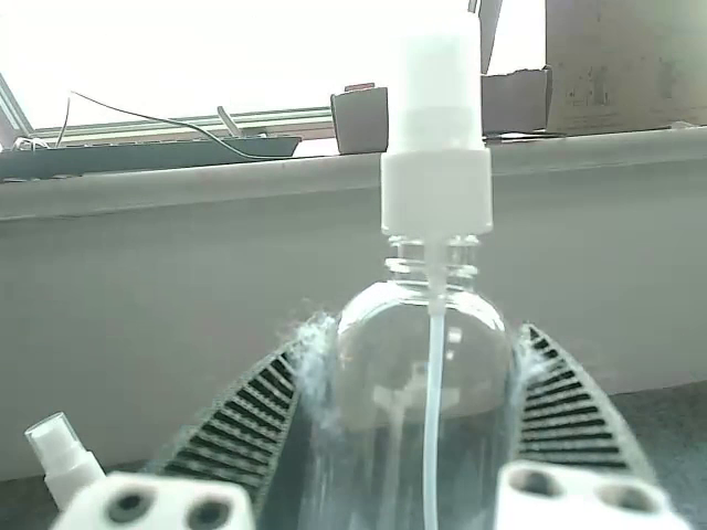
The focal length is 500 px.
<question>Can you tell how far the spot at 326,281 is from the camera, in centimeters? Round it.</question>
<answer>Roughly 47 centimeters.</answer>
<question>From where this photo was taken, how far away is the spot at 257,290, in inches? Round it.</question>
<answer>Somewhere near 18 inches.</answer>
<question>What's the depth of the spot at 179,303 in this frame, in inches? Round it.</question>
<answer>Roughly 18 inches from the viewpoint.</answer>
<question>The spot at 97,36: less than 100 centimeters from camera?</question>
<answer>yes</answer>
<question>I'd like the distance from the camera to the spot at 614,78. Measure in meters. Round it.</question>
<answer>Roughly 0.49 meters from the viewpoint.</answer>
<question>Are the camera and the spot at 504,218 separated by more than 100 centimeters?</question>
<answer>no</answer>
